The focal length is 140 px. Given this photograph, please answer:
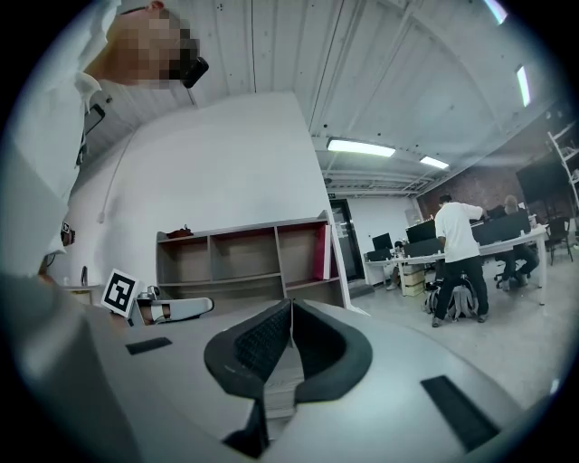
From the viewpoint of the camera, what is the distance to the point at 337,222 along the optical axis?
3.926m

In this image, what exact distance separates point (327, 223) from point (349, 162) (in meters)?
2.586

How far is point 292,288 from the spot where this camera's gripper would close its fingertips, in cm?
47.9

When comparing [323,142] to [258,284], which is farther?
[323,142]

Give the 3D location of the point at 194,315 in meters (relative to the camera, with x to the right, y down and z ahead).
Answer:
(-0.161, 0.139, 0.179)

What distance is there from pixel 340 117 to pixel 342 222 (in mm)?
2866

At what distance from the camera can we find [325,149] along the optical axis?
1915 mm

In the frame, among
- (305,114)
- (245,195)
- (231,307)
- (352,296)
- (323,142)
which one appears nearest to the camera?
(231,307)

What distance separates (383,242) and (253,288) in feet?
10.630

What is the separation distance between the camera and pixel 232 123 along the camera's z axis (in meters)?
0.928

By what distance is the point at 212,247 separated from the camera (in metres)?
0.582

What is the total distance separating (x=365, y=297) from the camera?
278.7cm

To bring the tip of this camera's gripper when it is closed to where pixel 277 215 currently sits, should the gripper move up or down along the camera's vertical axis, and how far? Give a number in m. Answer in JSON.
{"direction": "up", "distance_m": 0.146}

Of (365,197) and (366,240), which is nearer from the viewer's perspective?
(366,240)

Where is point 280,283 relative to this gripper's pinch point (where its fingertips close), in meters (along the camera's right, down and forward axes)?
(-0.051, 0.209, 0.561)

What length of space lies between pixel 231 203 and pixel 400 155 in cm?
340.5

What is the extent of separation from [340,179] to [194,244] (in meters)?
3.348

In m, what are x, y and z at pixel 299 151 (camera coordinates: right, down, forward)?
(0.061, -0.581, 0.899)

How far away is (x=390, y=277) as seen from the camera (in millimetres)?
3387

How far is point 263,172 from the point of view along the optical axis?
825 millimetres

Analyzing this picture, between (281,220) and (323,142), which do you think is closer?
(281,220)

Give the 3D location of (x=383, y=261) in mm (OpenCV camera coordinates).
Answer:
(2108, 685, 2767)

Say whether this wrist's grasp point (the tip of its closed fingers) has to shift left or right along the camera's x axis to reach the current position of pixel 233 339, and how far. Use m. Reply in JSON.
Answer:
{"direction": "left", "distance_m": 0.019}

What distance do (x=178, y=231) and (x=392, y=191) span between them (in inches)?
201.23

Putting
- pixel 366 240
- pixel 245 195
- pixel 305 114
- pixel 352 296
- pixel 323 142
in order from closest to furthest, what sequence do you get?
pixel 245 195, pixel 305 114, pixel 323 142, pixel 352 296, pixel 366 240

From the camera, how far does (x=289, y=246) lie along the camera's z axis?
722 millimetres

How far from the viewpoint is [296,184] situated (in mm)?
824
